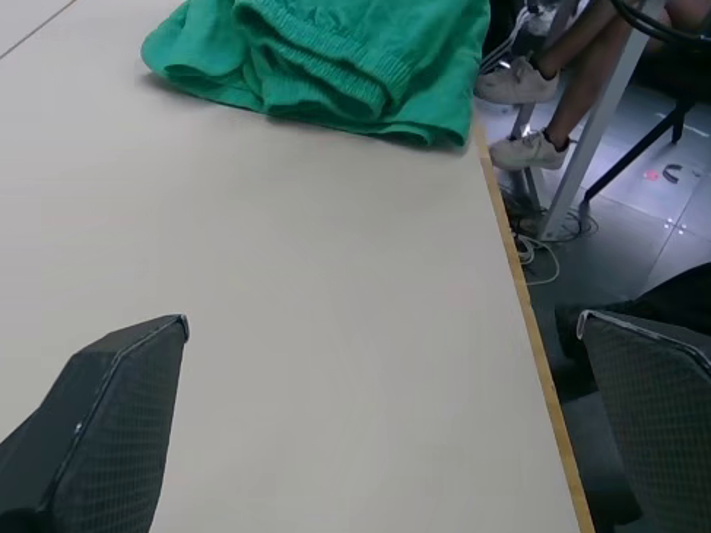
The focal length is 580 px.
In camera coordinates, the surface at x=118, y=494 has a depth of 67 millimeters.
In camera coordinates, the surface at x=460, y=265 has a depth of 319 millimeters.
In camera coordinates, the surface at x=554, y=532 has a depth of 202 millimeters.
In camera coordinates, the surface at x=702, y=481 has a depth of 73 millimeters.
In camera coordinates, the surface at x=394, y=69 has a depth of 413 millimeters.
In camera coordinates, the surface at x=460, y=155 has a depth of 408 millimeters.
